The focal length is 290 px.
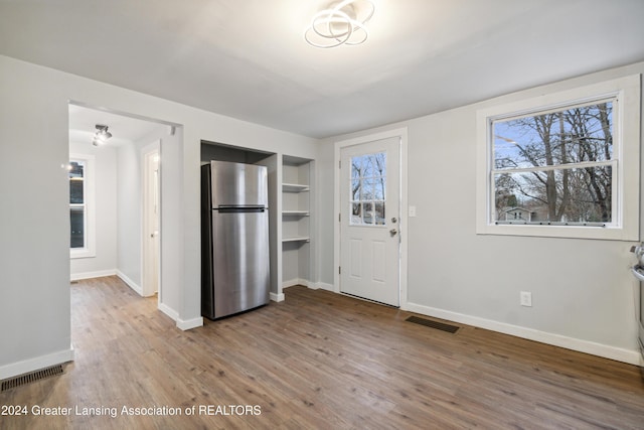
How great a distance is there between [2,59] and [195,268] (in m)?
2.18

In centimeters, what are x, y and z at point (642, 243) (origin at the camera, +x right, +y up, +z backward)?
(233, -20, -211)

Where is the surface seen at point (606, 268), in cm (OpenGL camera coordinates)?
(230, -43, -235)

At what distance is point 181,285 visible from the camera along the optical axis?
120 inches

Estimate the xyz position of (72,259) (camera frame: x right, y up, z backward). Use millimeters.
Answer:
(-4332, -770, -5043)

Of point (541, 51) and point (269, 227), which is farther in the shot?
point (269, 227)

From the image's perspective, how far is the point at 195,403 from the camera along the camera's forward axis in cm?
186

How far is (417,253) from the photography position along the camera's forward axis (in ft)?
11.3

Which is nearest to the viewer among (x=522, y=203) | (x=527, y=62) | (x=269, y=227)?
(x=527, y=62)

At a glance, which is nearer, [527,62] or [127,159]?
[527,62]

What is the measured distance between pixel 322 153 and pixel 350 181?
0.72 m

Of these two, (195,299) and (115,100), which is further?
(195,299)

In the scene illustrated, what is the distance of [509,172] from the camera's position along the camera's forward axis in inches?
113

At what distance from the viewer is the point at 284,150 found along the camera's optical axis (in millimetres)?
4043

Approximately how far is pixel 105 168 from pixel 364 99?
16.4ft

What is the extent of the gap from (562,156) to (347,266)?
8.79 ft

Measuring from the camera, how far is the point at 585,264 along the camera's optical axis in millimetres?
2432

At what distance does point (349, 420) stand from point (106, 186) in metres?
5.75

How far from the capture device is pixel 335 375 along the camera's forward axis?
2.17 meters

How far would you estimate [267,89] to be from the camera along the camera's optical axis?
2.61 metres

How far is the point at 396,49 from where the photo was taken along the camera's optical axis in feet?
6.53

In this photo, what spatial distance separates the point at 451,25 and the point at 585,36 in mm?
917

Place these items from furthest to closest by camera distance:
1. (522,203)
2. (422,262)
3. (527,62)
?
(422,262), (522,203), (527,62)
